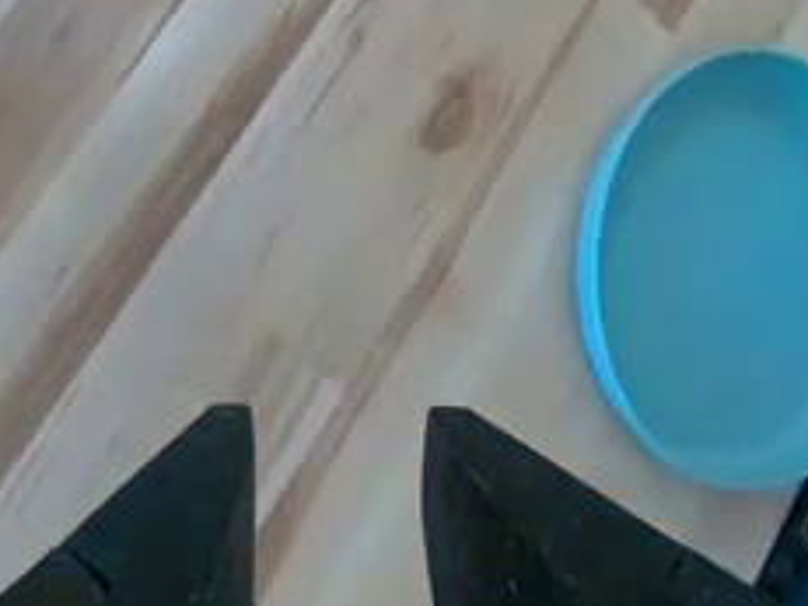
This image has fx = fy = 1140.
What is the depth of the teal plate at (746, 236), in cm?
49.2
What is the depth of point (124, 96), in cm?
38.3
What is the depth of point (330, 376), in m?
0.42
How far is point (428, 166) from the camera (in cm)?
43.5
